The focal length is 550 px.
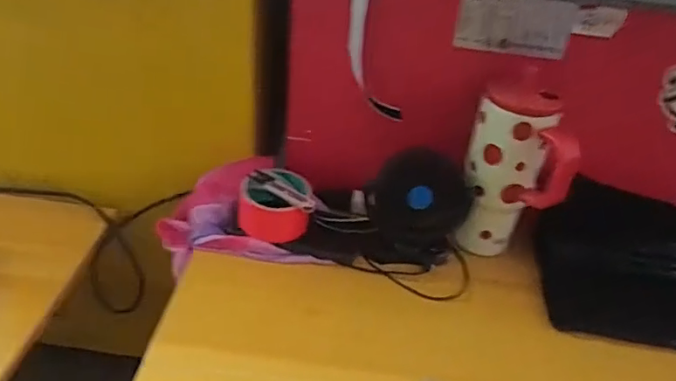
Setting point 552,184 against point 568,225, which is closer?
point 552,184

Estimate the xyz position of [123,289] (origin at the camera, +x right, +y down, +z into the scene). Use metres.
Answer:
(-0.293, 0.135, 0.754)

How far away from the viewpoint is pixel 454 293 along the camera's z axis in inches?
25.16

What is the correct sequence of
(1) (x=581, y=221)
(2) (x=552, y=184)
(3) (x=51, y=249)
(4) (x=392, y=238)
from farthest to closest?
1. (1) (x=581, y=221)
2. (3) (x=51, y=249)
3. (4) (x=392, y=238)
4. (2) (x=552, y=184)

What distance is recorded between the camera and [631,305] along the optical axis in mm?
769

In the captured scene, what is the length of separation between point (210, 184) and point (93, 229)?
196mm

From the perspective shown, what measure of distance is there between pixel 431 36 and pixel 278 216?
281 mm

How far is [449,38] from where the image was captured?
635 millimetres

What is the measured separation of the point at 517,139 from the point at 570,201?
1.226ft

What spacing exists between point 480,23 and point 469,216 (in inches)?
8.91

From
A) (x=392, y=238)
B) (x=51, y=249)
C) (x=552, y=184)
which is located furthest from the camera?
(x=51, y=249)

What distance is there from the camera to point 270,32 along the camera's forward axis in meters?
0.689

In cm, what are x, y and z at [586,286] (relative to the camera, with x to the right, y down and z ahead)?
(38.7, 14.9, 86.1)

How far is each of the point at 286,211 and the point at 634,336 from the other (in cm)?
51.0

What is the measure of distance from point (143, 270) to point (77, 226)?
11.2 centimetres

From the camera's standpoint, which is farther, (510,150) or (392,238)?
(392,238)

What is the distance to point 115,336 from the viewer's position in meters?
0.743

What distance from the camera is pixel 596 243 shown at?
849 mm

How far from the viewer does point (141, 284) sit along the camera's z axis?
75.6 cm

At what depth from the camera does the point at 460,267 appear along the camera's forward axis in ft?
2.197

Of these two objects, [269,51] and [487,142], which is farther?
[269,51]

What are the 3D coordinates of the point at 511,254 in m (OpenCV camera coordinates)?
(0.219, 0.081, 0.696)

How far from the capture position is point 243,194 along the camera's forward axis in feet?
2.179
